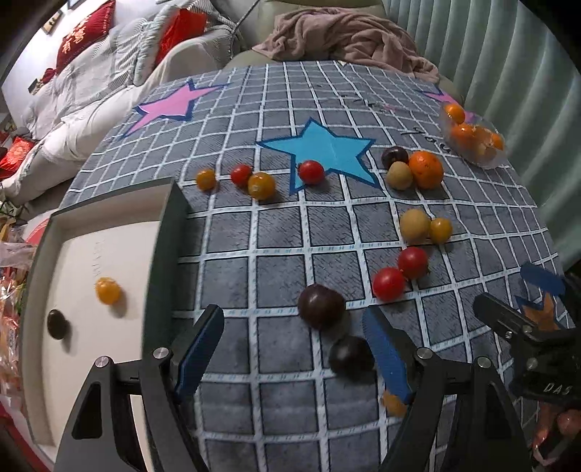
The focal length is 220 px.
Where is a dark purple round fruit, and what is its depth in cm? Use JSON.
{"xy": [321, 307], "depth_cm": 12.3}
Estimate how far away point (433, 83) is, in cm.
55.6
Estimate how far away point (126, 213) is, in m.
0.173
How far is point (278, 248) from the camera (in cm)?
16.3
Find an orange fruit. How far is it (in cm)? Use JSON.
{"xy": [426, 167], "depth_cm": 17.2}
